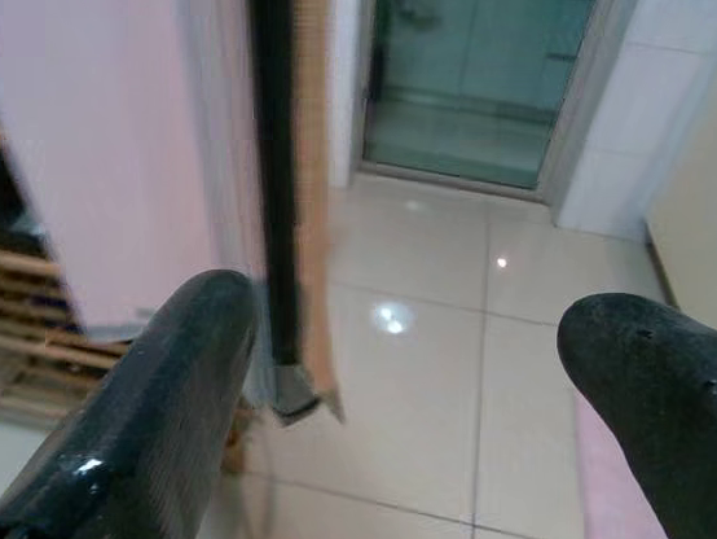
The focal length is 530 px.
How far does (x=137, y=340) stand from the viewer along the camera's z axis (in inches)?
2.95

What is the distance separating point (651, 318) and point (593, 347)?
0.012 meters

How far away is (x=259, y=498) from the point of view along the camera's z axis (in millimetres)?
859

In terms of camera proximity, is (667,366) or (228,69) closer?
(667,366)

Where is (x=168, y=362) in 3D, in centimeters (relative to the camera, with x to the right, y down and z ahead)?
(-2.4, 1.2, 6.8)

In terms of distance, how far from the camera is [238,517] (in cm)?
83.8

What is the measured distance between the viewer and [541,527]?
833mm

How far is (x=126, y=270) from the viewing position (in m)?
0.215

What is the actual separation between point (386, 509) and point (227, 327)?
2.811 ft

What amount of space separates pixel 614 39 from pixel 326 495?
114.1cm

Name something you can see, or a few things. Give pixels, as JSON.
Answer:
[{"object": "glass door", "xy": [480, 65]}]

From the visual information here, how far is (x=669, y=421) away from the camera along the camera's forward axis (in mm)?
71

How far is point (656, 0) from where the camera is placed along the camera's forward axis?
42.84 inches

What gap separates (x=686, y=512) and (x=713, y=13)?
4.452 feet

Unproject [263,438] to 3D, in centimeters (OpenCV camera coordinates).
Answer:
(-16.9, 30.2, 93.7)

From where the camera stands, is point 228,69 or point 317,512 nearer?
point 228,69

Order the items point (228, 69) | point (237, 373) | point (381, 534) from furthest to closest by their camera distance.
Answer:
1. point (381, 534)
2. point (228, 69)
3. point (237, 373)

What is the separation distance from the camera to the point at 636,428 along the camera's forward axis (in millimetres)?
79
